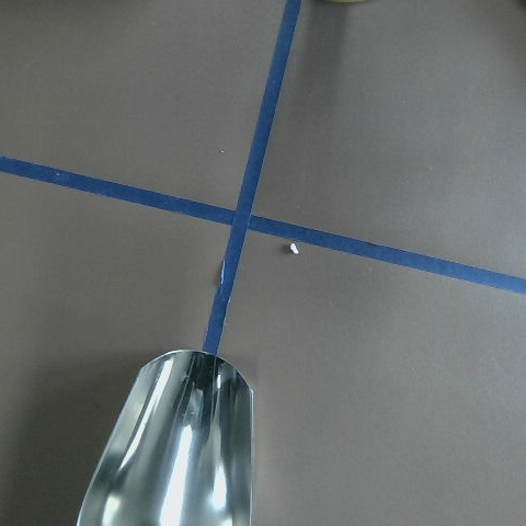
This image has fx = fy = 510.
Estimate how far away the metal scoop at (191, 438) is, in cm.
31.1
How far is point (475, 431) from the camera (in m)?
0.331
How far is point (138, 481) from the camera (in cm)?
29.8
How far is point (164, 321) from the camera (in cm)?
32.8
